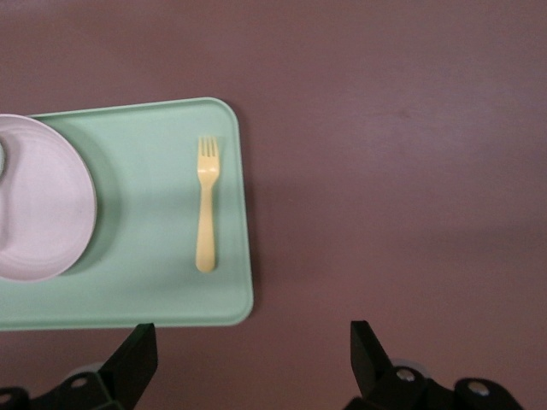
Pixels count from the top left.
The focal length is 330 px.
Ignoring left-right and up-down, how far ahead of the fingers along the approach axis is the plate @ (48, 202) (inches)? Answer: 9.4
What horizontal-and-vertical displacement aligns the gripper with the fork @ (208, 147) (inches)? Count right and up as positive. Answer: -2.5, +4.0
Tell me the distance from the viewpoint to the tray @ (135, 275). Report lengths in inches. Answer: 15.9
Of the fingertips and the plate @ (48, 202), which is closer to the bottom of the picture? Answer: the fingertips
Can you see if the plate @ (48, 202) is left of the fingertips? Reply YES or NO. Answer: YES
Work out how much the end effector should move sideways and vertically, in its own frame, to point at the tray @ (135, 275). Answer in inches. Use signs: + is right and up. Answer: -6.2, -2.1
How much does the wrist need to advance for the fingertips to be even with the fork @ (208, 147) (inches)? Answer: 8.7
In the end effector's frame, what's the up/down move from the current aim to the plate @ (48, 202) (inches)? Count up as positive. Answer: +1.5
